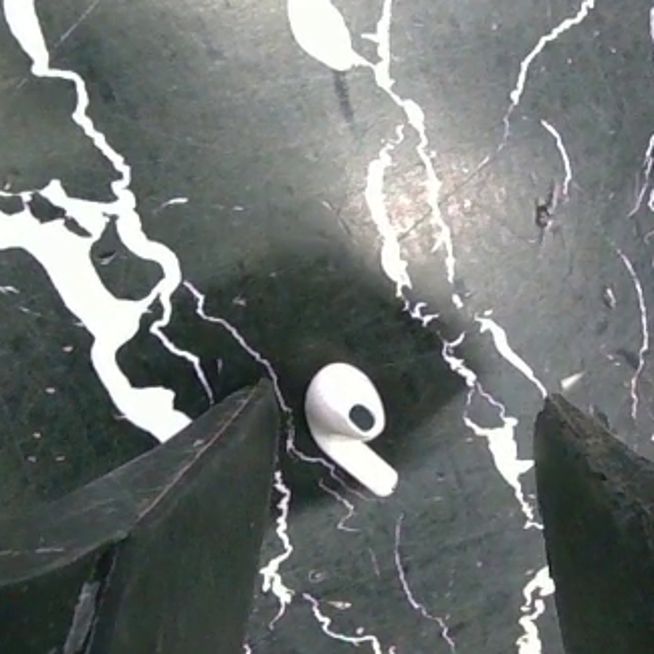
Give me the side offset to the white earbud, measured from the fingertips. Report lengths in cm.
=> left 1.1
